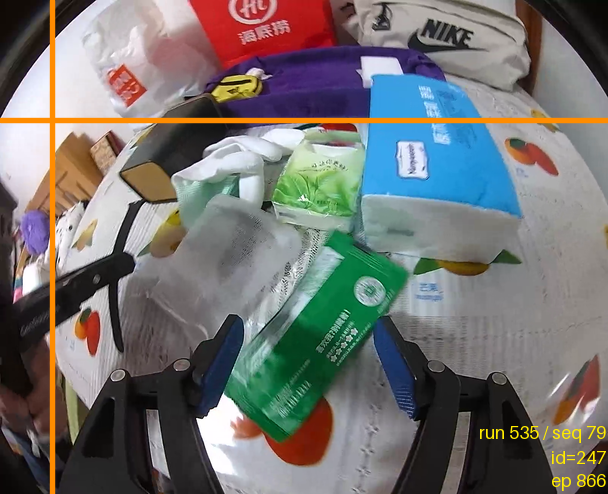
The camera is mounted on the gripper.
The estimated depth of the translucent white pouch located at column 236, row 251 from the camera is 7 inches.
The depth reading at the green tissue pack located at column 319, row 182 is 6 inches.
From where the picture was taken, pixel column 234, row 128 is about 10 inches away.
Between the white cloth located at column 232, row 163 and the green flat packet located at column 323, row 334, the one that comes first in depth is the green flat packet.
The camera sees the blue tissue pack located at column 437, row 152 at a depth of 4 inches.
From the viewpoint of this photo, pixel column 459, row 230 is 4 inches away.
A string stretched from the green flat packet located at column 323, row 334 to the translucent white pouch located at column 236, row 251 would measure 4 inches.
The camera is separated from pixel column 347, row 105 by 8 inches.
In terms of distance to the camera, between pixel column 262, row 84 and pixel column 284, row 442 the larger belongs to pixel column 262, row 84.
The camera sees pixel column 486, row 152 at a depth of 4 inches.
